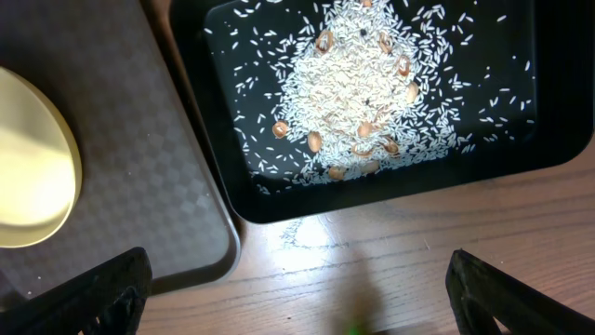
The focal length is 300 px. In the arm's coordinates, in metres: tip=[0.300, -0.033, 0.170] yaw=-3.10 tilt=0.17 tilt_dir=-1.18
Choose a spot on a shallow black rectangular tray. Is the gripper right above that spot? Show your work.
Shallow black rectangular tray: at (548, 33)
Spot straight below the gripper: (307, 152)
Offset right in the picture: about 0.174 m
Offset up in the picture: about 0.096 m
Picture right, in the arm's axes = (cos(yaw), sin(yaw)) = (cos(-3.10), sin(-3.10)) = (-0.999, -0.042)
Picture up, in the arm's axes = (-sin(yaw), cos(yaw)) = (0.042, -0.999)
Move = offset right * picture right + offset up * picture up = 0.174 * (-0.999, -0.042) + 0.096 * (0.042, -0.999) = (-0.170, -0.103) m
Goal = tip + move = (0.300, -0.033) + (-0.170, -0.103) = (0.130, -0.136) m
Distance to move = sqrt((-0.170)^2 + (-0.103)^2) = 0.199 m
Lined up (within 0.02 m)? 0.199 >= 0.02, so no
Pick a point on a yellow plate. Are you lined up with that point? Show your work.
Yellow plate: at (40, 157)
Spot straight below the gripper: (307, 152)
Offset right in the picture: about -0.262 m
Offset up in the picture: about -0.011 m
Picture right, in the arm's axes = (cos(yaw), sin(yaw)) = (cos(-3.10), sin(-3.10)) = (-0.999, -0.042)
Picture up, in the arm's axes = (-sin(yaw), cos(yaw)) = (0.042, -0.999)
Move = offset right * picture right + offset up * picture up = -0.262 * (-0.999, -0.042) + (-0.011) * (0.042, -0.999) = (0.261, 0.022) m
Goal = tip + move = (0.300, -0.033) + (0.261, 0.022) = (0.561, -0.011) m
Distance to move = sqrt(0.261^2 + 0.022^2) = 0.262 m
Lined up (within 0.02 m)? 0.262 >= 0.02, so no
